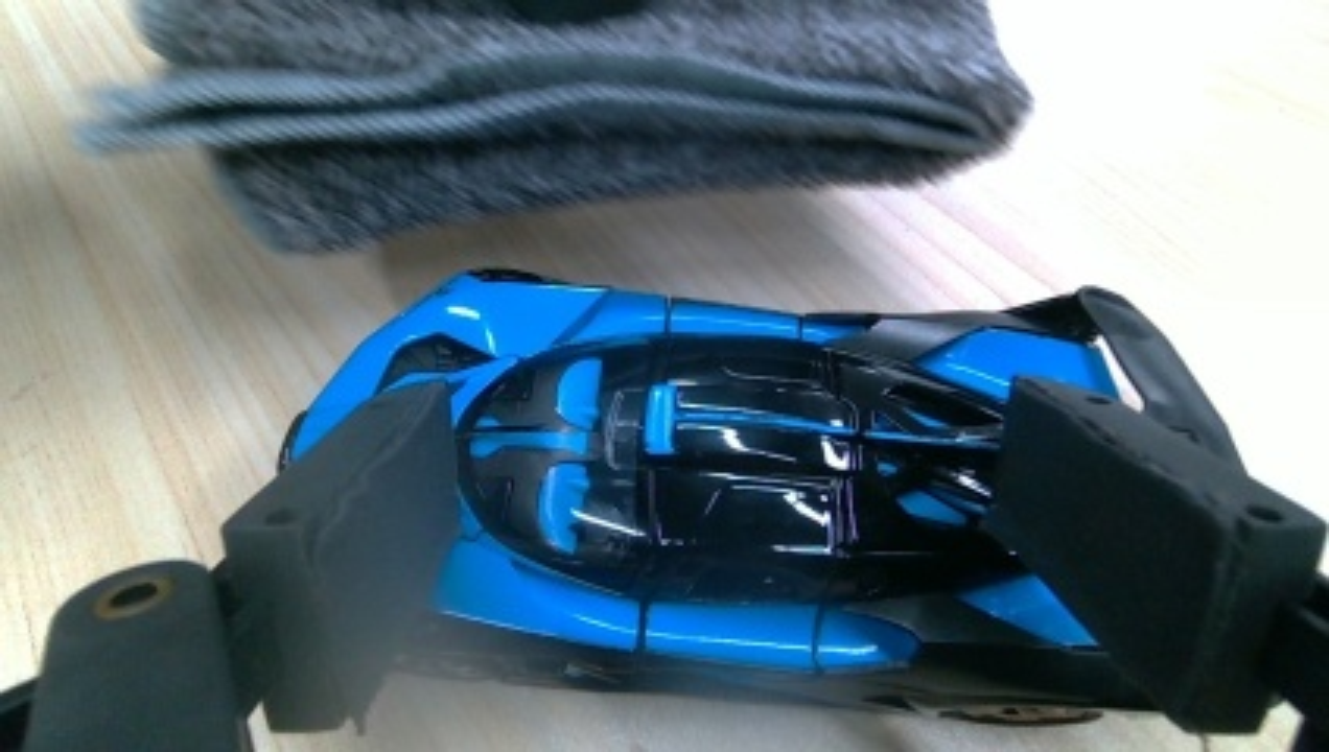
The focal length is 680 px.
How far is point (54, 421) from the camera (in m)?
0.13
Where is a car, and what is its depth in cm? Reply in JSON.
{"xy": [725, 459], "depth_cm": 9.7}
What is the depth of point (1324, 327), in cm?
16.3
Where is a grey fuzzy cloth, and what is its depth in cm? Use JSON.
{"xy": [390, 117], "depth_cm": 11.4}
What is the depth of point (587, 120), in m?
0.12
